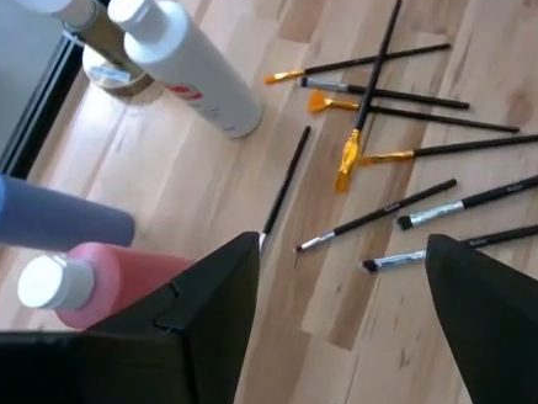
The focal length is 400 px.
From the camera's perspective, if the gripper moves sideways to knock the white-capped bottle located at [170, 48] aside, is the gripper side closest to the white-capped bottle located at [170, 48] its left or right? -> left
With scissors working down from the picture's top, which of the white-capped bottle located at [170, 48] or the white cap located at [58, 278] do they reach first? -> the white-capped bottle
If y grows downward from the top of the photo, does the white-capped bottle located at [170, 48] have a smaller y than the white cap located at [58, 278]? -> yes
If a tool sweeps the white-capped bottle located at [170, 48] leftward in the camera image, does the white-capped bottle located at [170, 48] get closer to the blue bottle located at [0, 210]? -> yes
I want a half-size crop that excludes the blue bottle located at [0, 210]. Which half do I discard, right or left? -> left
